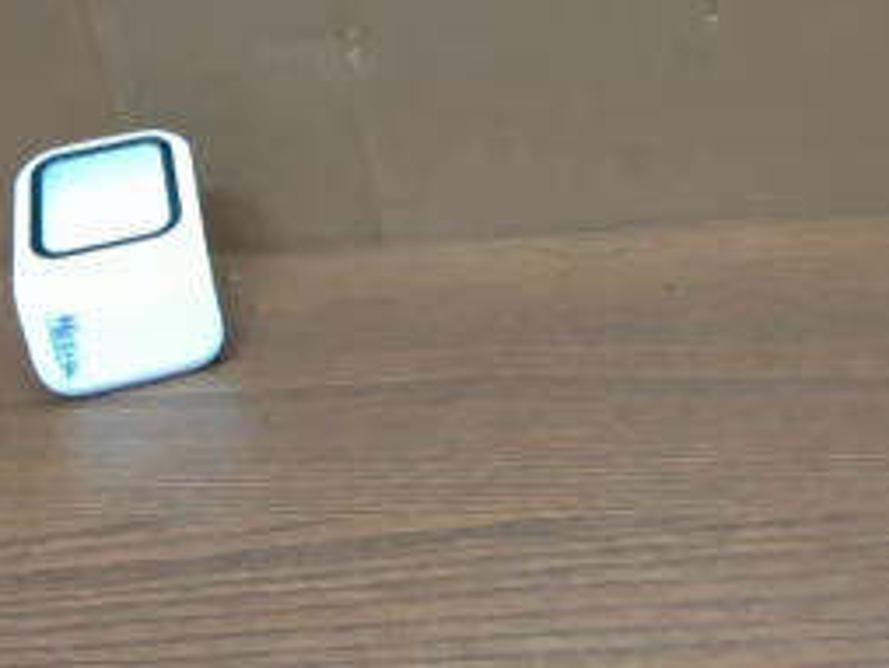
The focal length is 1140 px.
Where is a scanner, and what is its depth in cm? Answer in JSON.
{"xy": [120, 260], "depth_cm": 52.7}
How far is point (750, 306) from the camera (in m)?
0.53
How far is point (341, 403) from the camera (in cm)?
50.2
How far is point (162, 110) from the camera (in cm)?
65.3
